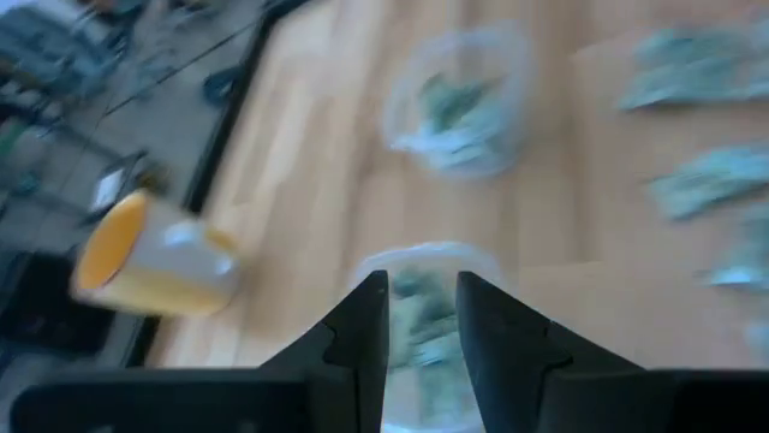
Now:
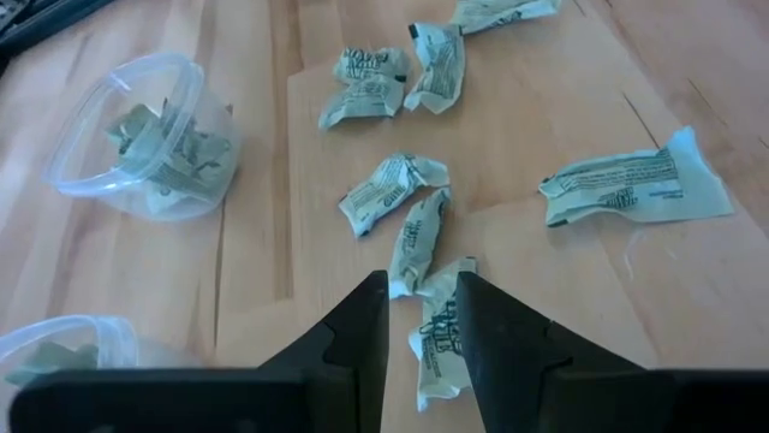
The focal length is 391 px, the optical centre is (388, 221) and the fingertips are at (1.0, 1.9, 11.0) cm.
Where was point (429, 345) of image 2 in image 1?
out of view
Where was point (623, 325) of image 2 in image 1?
out of view
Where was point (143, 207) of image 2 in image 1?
[426, 160]
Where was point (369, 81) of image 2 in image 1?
[699, 63]
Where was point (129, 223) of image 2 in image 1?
[408, 172]
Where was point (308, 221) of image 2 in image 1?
[612, 194]
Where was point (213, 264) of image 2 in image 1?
[506, 220]
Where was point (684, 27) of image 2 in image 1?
out of view
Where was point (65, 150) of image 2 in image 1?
[389, 104]
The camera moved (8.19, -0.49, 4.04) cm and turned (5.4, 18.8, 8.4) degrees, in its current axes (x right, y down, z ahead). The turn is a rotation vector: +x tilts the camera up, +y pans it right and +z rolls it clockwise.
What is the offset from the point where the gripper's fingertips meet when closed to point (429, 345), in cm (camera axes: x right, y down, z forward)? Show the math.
In image 1: out of view, so can't triangulate
Depth ≈ 13.8 cm
Right of the camera = (x - centre x) · depth / focal length = (429 - 388) · 13.8 / 391 = 1.4 cm
Down from the camera = (y - centre y) · depth / focal length = (345 - 221) · 13.8 / 391 = 4.4 cm
From the fingertips = (right, down, depth) - fingertips = (1.4, 4.4, 13.8) - (1.0, 1.9, 11.0) = (0.4, 2.5, 2.8) cm
Between the fingers? no
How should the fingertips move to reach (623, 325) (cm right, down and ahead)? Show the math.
In image 1: out of view, so can't triangulate
Depth ≈ 12.4 cm
Right of the camera = (x - centre x) · depth / focal length = (623 - 388) · 12.4 / 391 = 7.5 cm
Down from the camera = (y - centre y) · depth / focal length = (325 - 221) · 12.4 / 391 = 3.3 cm
From the fingertips = (right, down, depth) - fingertips = (7.5, 3.3, 12.4) - (1.0, 1.9, 11.0) = (6.5, 1.4, 1.4) cm
Between the fingers? no
